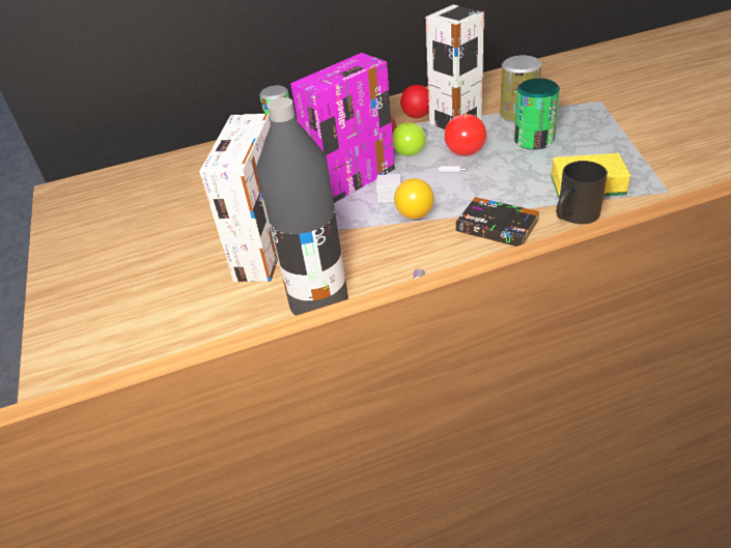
farther from camera: the box seen at (241, 198) than the ball seen at (414, 198)?
(A) Yes
(B) No
=> (B)
So how much further back is the spot at pixel (245, 98) than the bottle seen at (301, 212), then?
(A) 140.5 cm
(B) 69.7 cm
=> (B)
Which of these is closer to the viewer: the spot at pixel (281, 252) or the mug seen at (582, 196)?
(A) the spot at pixel (281, 252)
(B) the mug seen at (582, 196)
=> (A)
